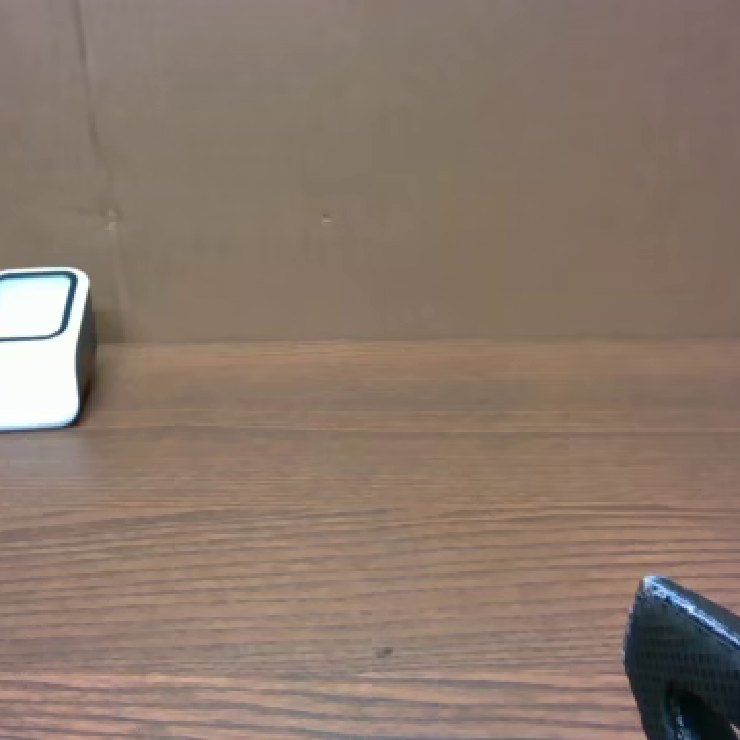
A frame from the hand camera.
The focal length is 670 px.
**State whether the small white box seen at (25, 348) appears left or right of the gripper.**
left

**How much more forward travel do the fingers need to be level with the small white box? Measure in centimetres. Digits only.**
37.4

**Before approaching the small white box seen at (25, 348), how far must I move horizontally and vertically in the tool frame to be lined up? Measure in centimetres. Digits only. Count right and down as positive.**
(-20.3, 11.7)

